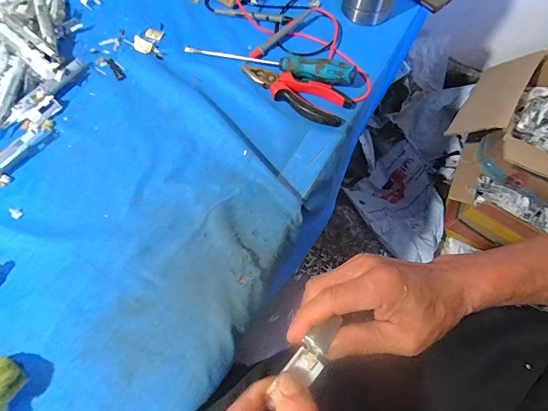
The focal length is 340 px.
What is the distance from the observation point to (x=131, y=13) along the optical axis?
536 mm

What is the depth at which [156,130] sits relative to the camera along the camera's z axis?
17.78 inches

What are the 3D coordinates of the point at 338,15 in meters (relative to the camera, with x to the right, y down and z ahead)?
(0.100, -0.295, 0.535)

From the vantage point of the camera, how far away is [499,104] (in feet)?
2.548

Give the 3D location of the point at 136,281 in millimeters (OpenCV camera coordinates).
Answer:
(-149, 82, 373)

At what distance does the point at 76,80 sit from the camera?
1.556 feet

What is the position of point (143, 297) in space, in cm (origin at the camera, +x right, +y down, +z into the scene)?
(-14.0, 9.8, 36.7)

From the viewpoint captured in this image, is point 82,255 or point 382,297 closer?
point 382,297

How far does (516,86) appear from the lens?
0.784 metres

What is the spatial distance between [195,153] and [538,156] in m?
0.651

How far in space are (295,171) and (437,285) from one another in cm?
21.9

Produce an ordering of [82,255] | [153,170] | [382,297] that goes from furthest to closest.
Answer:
1. [153,170]
2. [82,255]
3. [382,297]

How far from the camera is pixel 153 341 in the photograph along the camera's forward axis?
0.351 metres

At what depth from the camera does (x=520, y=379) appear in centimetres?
32.4

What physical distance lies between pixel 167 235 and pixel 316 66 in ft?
0.971

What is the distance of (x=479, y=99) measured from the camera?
80.9cm

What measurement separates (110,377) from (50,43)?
444mm

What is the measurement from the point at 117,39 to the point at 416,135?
0.839m

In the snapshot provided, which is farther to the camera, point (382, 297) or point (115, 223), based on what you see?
point (115, 223)

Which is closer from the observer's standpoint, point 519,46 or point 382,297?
point 382,297

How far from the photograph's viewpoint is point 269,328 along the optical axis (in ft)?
3.108

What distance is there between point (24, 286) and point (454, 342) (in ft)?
1.506

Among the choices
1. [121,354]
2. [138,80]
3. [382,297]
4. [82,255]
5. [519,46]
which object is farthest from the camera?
[519,46]
